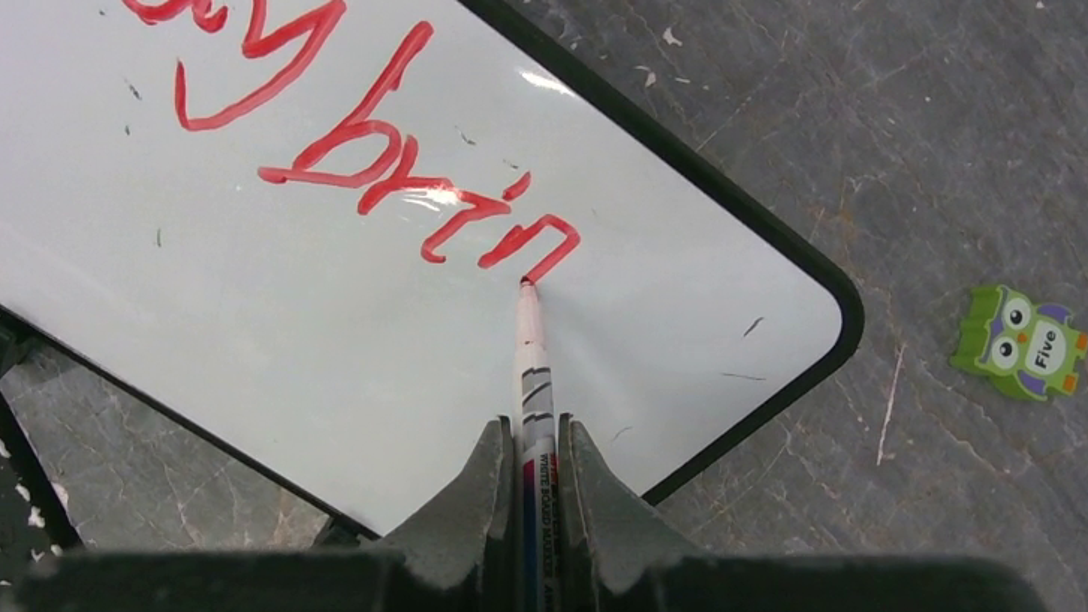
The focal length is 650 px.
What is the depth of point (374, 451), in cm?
25.0
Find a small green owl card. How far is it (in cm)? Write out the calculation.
Position in the image: (1024, 347)
Edges: (962, 325), (1075, 364)
Span in pixels = √((1075 - 962)² + (364 - 325)²) = 120 px
True span ≈ 6.7 cm
Distance = focal length · true span / span in pixels = 650 · 6.7 / 120 = 36.3 cm
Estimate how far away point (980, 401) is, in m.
0.371
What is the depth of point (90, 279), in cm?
23.2
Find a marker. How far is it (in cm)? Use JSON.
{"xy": [535, 448], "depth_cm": 11.7}
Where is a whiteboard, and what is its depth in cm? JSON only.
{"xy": [249, 292], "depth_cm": 21.8}
